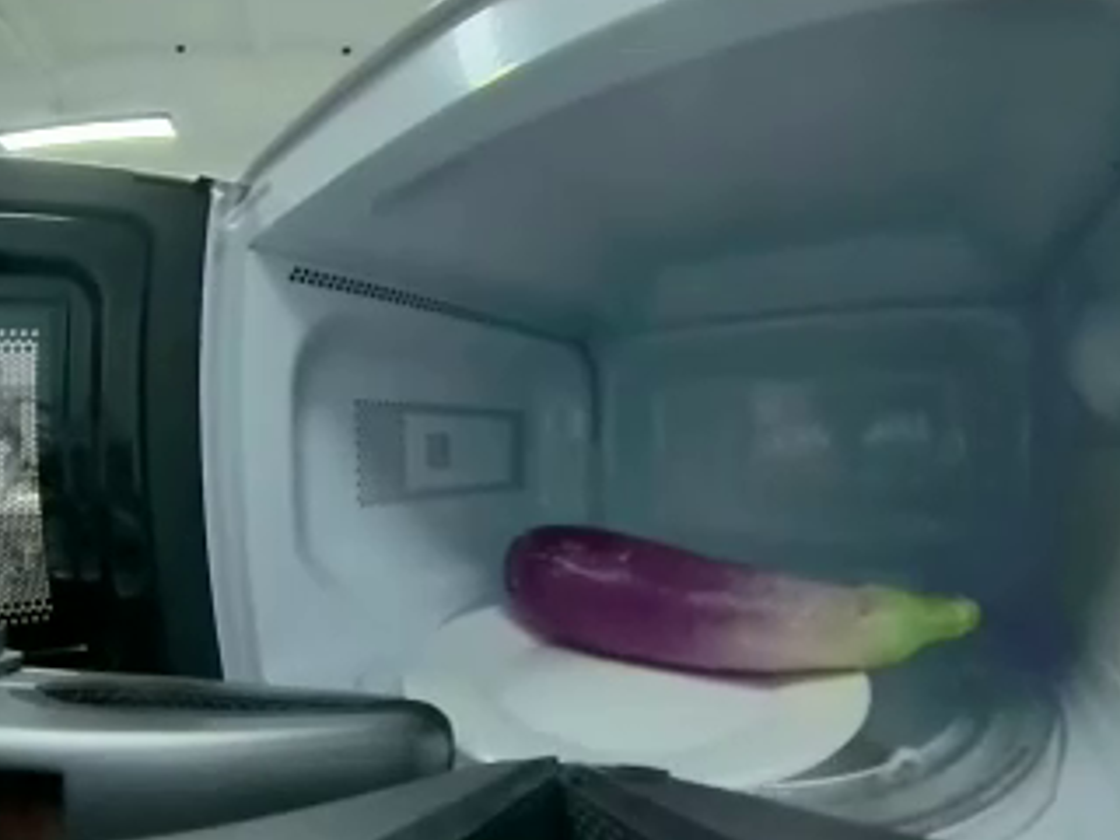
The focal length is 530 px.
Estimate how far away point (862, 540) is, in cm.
29.0
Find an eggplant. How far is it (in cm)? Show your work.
Location: (596, 593)
Edge pixels: (726, 669), (746, 569)
Apparent span = sqrt((746 - 726)^2 + (669 - 569)^2) = 102 px
Real span: about 3.4 cm
Distance = focal length * real span / apparent span = 530 * 3.4 / 102 = 17.7 cm
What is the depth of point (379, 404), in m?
0.259
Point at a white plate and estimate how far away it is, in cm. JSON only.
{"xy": [509, 691], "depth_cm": 16.6}
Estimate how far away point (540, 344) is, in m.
0.325
